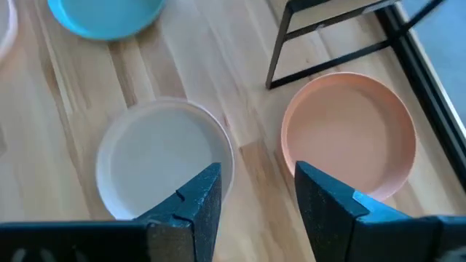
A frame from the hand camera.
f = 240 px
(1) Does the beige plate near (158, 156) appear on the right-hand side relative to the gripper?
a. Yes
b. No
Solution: b
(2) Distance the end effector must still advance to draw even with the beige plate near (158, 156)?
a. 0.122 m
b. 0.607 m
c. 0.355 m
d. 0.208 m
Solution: d
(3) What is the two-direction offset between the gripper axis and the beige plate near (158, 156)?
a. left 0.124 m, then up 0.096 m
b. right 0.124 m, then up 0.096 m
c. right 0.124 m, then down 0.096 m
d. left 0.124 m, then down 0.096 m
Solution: d
